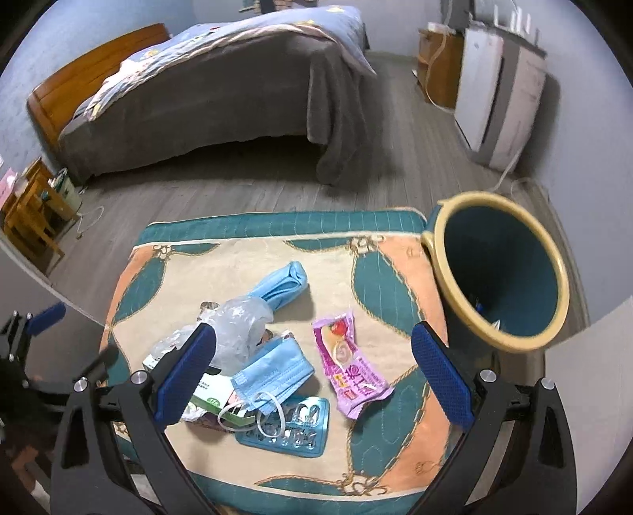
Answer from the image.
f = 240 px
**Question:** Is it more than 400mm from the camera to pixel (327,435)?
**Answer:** no

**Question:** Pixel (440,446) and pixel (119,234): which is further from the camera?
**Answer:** pixel (119,234)

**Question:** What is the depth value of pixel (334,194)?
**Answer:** ~724mm

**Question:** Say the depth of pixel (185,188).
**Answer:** ~839mm

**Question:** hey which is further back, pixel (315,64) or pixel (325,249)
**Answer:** pixel (315,64)

